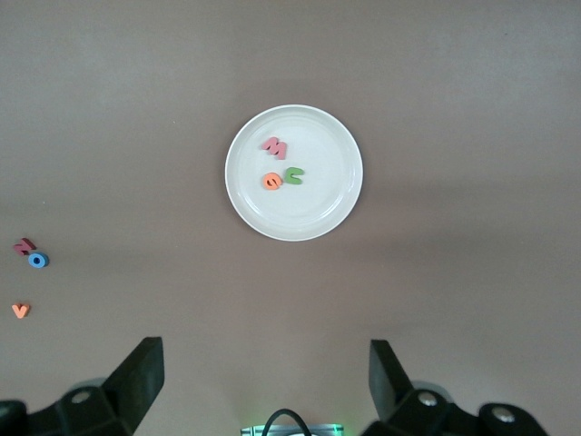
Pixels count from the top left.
Does the camera see the point at column 89, row 387 at a greater distance than the point at column 482, row 137?
(1) Yes
(2) No

2

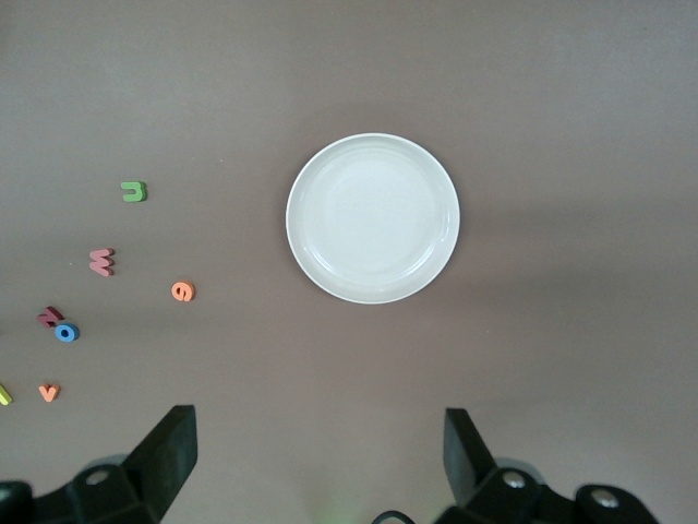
Does the camera see the point at column 610, row 298 at a greater distance than the point at column 608, row 27?
(1) No
(2) Yes

2

